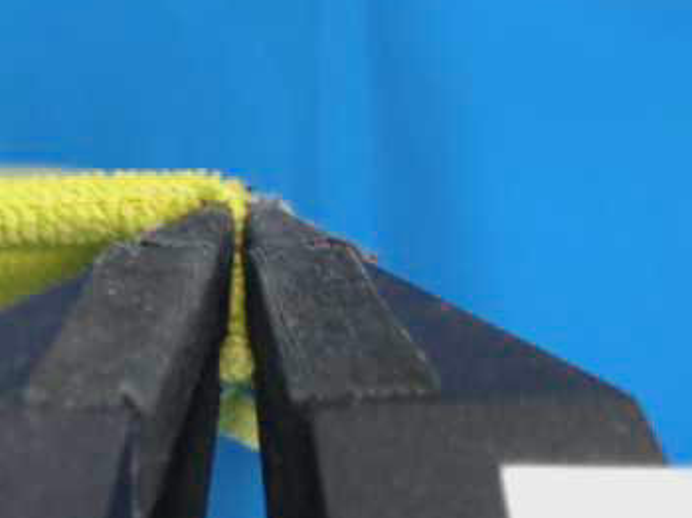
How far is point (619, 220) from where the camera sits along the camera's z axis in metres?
0.218

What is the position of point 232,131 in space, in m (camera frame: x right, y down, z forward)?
(-0.019, -0.022, 0.214)

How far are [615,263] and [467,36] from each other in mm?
49

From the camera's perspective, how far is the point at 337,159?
0.216m

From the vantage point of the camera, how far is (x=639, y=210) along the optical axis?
220 mm

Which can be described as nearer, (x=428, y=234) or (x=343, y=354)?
(x=343, y=354)

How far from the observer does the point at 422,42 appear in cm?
22.8

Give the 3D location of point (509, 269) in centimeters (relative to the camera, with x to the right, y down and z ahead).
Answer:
(2.7, 0.2, 21.1)

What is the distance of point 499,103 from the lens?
8.86 inches

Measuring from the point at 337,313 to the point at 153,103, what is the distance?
111mm

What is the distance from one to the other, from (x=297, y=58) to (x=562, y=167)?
50mm

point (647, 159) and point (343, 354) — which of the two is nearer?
point (343, 354)

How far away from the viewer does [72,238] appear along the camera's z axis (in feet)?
0.452

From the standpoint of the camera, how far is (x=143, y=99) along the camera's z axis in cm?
21.4

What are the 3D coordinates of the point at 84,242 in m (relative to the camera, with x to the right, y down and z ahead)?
(-0.029, -0.002, 0.138)

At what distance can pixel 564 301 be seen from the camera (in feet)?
0.690

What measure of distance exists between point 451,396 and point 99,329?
0.031 meters

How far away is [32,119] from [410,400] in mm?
131

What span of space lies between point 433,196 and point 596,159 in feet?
0.100

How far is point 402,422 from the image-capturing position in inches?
3.62

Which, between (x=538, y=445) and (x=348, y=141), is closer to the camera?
(x=538, y=445)
